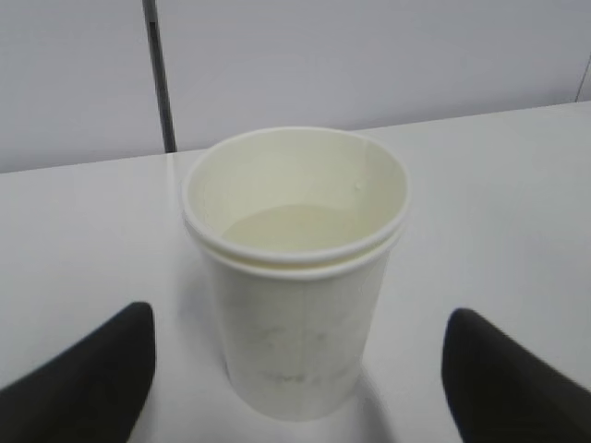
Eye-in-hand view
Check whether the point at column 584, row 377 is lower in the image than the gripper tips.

Yes.

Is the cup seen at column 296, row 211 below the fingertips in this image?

No.

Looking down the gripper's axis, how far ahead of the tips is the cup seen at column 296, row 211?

0.071 meters.

